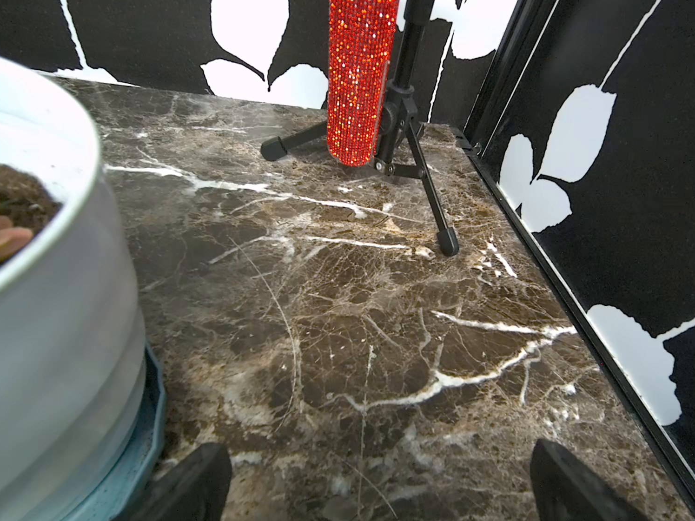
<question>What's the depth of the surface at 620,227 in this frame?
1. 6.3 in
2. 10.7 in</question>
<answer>2</answer>
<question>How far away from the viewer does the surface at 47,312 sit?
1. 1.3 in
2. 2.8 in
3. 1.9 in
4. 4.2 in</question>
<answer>2</answer>
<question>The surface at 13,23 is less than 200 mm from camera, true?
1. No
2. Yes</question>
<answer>1</answer>
